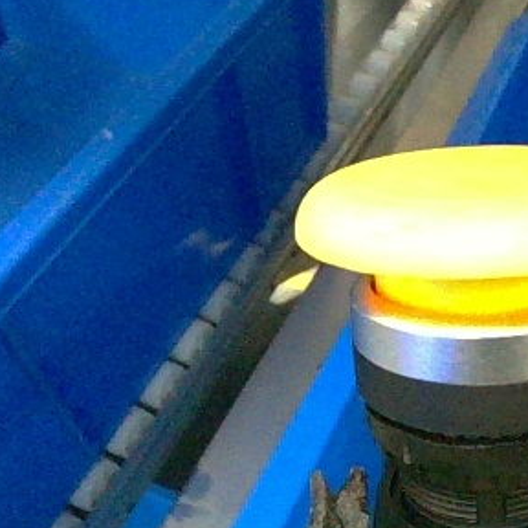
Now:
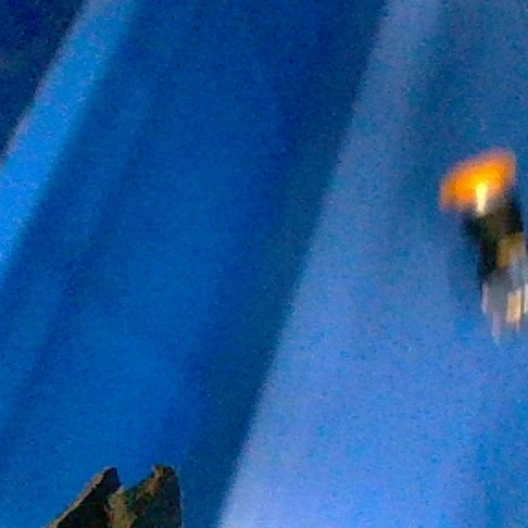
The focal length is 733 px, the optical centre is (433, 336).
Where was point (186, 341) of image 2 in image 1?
hidden
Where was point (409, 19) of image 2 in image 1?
out of view
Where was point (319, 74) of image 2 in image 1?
hidden
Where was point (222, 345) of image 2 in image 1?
hidden
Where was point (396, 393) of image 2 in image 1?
out of view
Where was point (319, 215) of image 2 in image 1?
hidden
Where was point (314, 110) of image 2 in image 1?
hidden
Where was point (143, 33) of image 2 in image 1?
hidden
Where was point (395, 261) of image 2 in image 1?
hidden
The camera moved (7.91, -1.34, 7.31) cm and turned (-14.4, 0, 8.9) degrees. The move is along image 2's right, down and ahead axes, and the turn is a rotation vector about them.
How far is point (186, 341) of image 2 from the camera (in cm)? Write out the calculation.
Same point in image 1: hidden, so can't triangulate
Depth ≈ 30.5 cm
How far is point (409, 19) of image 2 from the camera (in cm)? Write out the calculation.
Same point in image 1: out of view, so can't triangulate
Depth ≈ 43.0 cm
